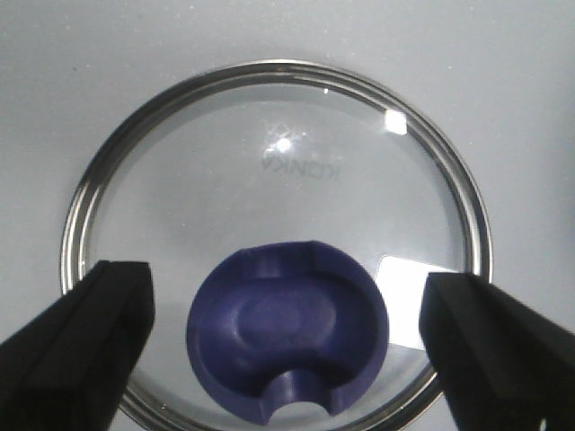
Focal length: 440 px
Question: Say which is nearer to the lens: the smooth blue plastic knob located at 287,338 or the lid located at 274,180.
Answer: the smooth blue plastic knob

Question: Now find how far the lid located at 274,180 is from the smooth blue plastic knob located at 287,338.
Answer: 69 millimeters

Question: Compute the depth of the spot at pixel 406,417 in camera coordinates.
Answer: 194 millimeters

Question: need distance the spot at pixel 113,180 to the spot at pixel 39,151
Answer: 30 millimeters

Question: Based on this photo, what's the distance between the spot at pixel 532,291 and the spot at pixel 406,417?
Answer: 79 millimeters

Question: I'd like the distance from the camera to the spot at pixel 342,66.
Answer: 177 millimeters

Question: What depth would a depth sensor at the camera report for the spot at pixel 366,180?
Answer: 185 millimeters

